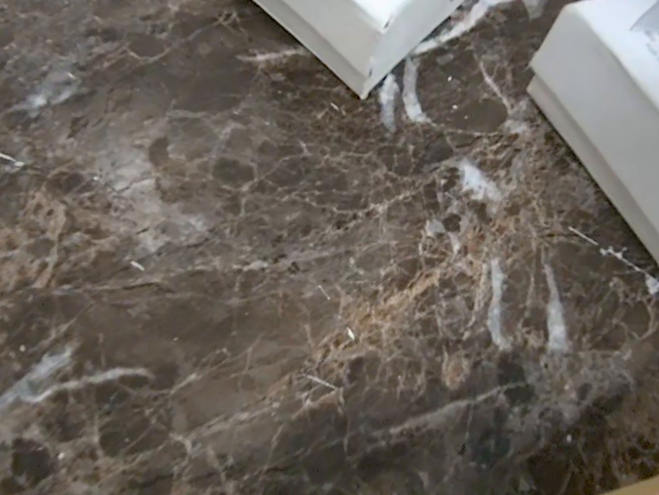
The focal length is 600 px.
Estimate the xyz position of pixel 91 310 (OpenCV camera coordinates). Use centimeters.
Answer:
(-5.5, 1.4, 15.1)

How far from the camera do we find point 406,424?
0.146m

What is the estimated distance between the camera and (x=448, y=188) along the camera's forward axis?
0.562ft

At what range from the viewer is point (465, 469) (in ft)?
0.470

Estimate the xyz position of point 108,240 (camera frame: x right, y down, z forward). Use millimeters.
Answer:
(-54, -2, 158)

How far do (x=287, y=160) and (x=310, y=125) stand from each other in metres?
0.013

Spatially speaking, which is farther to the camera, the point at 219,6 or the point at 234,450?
the point at 219,6

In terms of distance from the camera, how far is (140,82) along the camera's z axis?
17.6 centimetres

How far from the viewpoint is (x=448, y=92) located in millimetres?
184

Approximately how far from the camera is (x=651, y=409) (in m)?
0.152

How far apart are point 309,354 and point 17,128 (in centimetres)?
9.5

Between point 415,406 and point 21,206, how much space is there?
108mm

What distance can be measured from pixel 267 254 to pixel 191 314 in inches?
0.92

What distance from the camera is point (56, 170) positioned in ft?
0.536

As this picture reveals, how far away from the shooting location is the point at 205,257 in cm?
15.8

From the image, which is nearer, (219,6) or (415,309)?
(415,309)

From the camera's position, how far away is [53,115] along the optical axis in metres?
0.169

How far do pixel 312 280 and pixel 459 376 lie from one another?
0.145 feet

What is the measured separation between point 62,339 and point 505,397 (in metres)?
0.107

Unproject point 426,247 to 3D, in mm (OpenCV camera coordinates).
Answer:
(28, 0, 164)

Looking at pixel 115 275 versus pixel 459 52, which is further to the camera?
pixel 459 52
